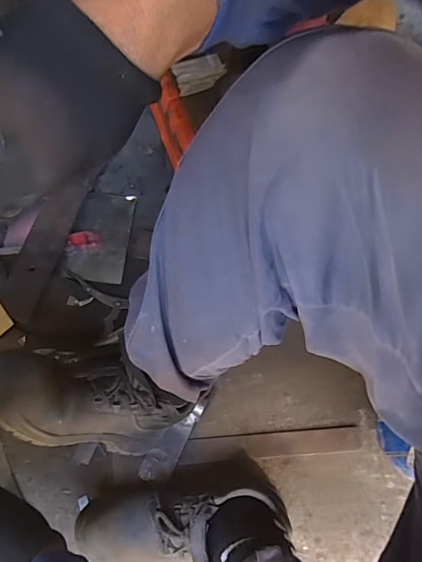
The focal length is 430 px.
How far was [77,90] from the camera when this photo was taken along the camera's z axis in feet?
0.642

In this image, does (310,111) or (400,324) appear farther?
(400,324)

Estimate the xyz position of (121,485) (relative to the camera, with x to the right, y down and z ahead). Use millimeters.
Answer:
(-146, 334, 627)

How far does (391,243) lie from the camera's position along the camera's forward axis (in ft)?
0.958

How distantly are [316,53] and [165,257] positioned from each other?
0.582 feet

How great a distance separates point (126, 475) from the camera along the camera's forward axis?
2.072 feet

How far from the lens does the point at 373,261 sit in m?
0.303

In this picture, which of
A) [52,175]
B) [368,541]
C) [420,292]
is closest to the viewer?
[52,175]

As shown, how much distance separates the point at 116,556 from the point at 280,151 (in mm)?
543

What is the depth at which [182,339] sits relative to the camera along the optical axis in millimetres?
401

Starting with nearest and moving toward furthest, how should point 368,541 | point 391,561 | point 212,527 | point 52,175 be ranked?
point 52,175
point 391,561
point 212,527
point 368,541

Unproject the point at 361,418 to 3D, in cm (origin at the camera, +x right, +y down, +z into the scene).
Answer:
(24.5, 24.2, 71.8)

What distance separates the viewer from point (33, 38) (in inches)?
7.51

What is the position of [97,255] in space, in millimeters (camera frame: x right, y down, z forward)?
(-214, -35, 774)

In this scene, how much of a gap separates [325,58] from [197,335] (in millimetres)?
230

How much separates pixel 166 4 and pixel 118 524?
0.564 m

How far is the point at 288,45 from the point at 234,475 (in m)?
0.580

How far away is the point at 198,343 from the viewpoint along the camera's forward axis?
15.64 inches

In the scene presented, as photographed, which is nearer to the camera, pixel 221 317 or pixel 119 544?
pixel 221 317

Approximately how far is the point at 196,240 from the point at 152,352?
5.82 inches

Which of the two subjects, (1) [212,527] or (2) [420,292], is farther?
(1) [212,527]

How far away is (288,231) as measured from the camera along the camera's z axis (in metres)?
0.293

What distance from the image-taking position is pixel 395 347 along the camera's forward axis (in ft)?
1.184
